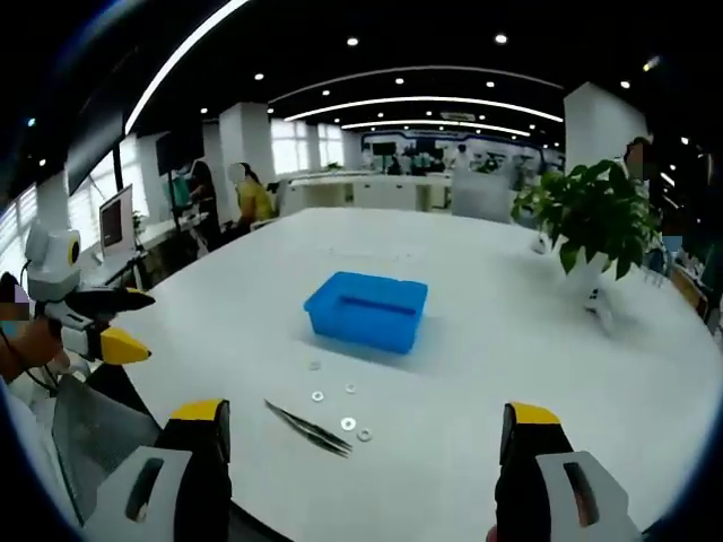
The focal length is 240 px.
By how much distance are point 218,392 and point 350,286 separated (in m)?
0.274

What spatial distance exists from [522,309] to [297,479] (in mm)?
422

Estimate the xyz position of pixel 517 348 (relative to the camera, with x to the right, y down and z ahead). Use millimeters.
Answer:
(224, 88, 289)

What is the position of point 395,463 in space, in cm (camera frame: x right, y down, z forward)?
(3.0, 17.0, 18.5)

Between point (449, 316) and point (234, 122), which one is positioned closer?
point (449, 316)

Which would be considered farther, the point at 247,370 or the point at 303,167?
the point at 303,167

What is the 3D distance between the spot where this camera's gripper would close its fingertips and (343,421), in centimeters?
13.8

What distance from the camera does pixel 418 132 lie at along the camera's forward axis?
4.465m

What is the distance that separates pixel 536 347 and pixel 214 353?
19.91 inches

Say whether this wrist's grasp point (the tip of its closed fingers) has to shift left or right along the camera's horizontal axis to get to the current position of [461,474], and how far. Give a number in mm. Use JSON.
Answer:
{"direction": "right", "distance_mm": 89}

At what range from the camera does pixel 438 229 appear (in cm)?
72.4

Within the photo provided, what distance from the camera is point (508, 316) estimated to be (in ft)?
1.148

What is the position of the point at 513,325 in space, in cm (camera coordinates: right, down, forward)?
(24.1, 6.1, 33.0)

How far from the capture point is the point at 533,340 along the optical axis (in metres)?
0.295

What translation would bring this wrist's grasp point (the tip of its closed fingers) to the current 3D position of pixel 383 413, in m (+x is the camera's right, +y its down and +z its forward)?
(0.017, 0.076, 0.111)

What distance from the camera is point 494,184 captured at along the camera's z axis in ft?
4.377

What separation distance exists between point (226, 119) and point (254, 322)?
4.481 meters

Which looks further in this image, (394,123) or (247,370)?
(394,123)

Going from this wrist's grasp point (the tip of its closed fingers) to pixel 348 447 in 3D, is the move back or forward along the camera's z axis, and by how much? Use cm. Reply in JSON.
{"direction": "forward", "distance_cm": 7.9}

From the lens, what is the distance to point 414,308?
38.0 centimetres

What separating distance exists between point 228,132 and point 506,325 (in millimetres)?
4634

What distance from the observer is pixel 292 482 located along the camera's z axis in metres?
0.167

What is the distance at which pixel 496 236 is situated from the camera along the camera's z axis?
2.183ft

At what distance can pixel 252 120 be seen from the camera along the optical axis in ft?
9.683

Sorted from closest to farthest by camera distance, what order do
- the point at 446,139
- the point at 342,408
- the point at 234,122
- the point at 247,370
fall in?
the point at 342,408
the point at 247,370
the point at 234,122
the point at 446,139

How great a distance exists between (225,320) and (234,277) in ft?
0.632

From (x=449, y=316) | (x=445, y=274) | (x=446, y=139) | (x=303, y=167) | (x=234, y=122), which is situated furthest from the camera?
(x=303, y=167)
